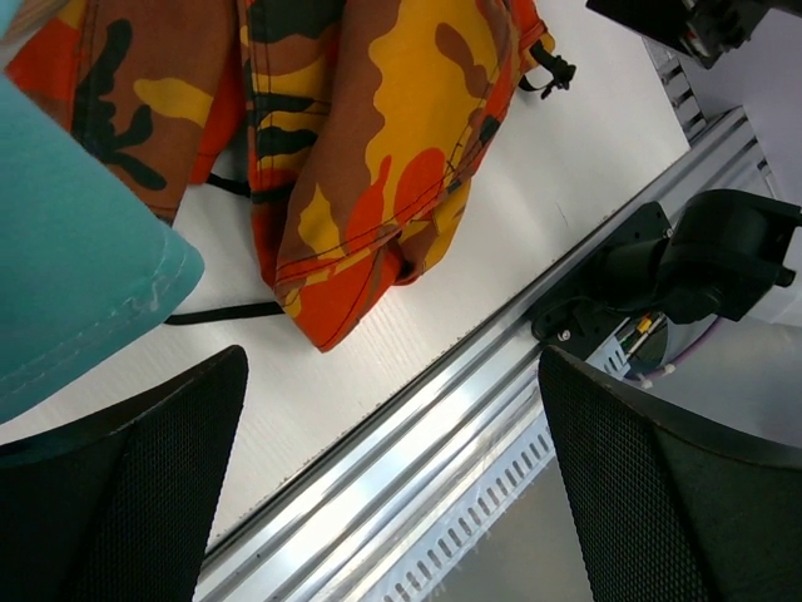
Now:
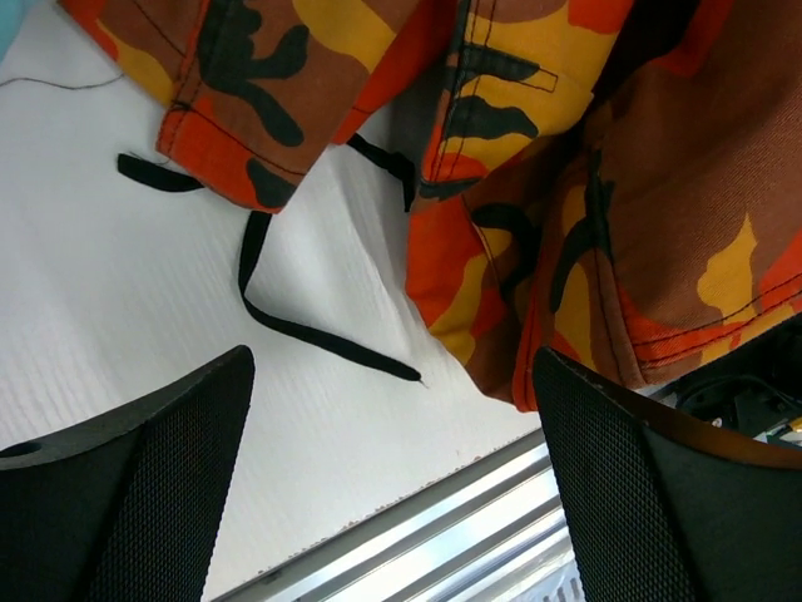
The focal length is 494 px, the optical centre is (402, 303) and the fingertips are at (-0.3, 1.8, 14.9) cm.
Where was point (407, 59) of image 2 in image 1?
[228, 113]
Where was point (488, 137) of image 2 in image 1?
[290, 152]
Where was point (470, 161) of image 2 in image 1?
[282, 171]
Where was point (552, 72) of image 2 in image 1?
[324, 101]
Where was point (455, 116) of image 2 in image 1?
[261, 142]
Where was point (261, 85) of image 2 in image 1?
[125, 152]
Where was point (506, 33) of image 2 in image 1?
[282, 81]
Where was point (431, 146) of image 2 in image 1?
[250, 166]
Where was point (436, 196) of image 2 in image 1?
[265, 201]
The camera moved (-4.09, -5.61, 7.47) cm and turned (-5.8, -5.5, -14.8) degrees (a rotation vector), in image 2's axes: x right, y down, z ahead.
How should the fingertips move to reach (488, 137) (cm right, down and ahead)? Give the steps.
Same point in image 1: (290, 152)
Lens distortion: small
Corrected for the turn = (290, 152) rotated by (5.8, 5.5, 14.8) degrees = (385, 80)
Disparity in x = 385 - 488 = -103 px
Pixels from centre = 385 - 402 = -17 px
Depth = (focal length · move right - pixels from centre · move ahead) / disparity = (494 · (-4.09) - (-17) · 7.47) / (-103) = (-2020.46 - (-126.99)) / (-103) = -1893.47 / (-103) = 18.4 cm
Right of the camera = (x - centre x) · depth / focal length = (488 - 402) · 18.4 / 494 = 3.2 cm
Down from the camera = (y - centre y) · depth / focal length = (137 - 303) · 18.4 / 494 = -6.2 cm
Offset = (right, down, depth) - fingertips = (3.2, -6.2, 18.4) - (-0.3, 1.8, 14.9) = (3.5, -8.0, 3.5) cm
If I closed now, would that point be between the fingertips? no
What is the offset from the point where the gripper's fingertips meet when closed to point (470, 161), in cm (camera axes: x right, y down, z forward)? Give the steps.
Same point in image 1: (282, 171)
Lens distortion: small
Corrected for the turn = (282, 171) rotated by (5.8, 5.5, 14.8) degrees = (372, 98)
Disparity in x = 372 - 470 = -98 px
Pixels from centre = 372 - 402 = -30 px
Depth = (focal length · move right - pixels from centre · move ahead) / disparity = (494 · (-4.09) - (-30) · 7.47) / (-98) = (-2020.46 - (-224.1)) / (-98) = -1796.36 / (-98) = 18.3 cm
Right of the camera = (x - centre x) · depth / focal length = (470 - 402) · 18.3 / 494 = 2.5 cm
Down from the camera = (y - centre y) · depth / focal length = (161 - 303) · 18.3 / 494 = -5.3 cm
Offset = (right, down, depth) - fingertips = (2.5, -5.3, 18.3) - (-0.3, 1.8, 14.9) = (2.8, -7.1, 3.4) cm
If I closed now, would that point be between the fingertips? no
